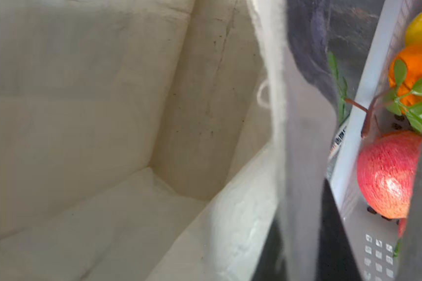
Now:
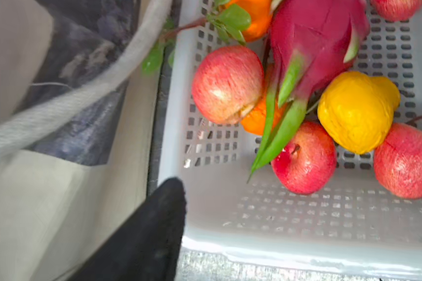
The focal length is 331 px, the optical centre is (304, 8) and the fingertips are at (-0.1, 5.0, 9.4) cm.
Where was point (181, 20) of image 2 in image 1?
[359, 91]
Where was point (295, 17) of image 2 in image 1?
out of view
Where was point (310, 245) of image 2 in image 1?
out of view
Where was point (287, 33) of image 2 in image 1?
out of view
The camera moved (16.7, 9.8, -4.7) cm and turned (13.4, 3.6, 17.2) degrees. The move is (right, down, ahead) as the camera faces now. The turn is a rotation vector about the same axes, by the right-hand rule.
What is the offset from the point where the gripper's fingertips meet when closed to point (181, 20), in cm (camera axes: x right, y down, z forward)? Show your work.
Same point in image 1: (359, 91)
Lens distortion: small
Corrected for the turn = (359, 91) rotated by (-13.4, -3.6, -17.2) degrees = (378, 158)
Disparity in x = 378 - 181 = 197 px
Pixels from centre = 378 - 304 = 74 px
Depth = (focal length * move right - pixels from centre * move ahead) / disparity = (331 * 16.7 - 74 * (-4.7)) / 197 = (5527.7 - (-347.8)) / 197 = 5875.5 / 197 = 29.8 cm
Right of the camera = (x - centre x) * depth / focal length = (181 - 304) * 29.8 / 331 = -11.1 cm
Down from the camera = (y - centre y) * depth / focal length = (20 - 8) * 29.8 / 331 = 1.1 cm
Offset = (right, down, depth) - fingertips = (-11.1, 1.1, 29.8) - (-0.1, 5.0, 9.4) = (-11.0, -3.9, 20.4) cm
Is that point where the fingertips would close? no
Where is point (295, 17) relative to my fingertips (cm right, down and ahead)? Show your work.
Same point in image 1: out of view, so can't triangulate
Estimated depth: about 29.7 cm
Right of the camera = (x - centre x) * depth / focal length = (295 - 304) * 29.7 / 331 = -0.8 cm
Down from the camera = (y - centre y) * depth / focal length = (17 - 8) * 29.7 / 331 = 0.8 cm
Offset = (right, down, depth) - fingertips = (-0.8, 0.8, 29.7) - (-0.1, 5.0, 9.4) = (-0.7, -4.2, 20.3) cm
Is that point where the fingertips would close? no
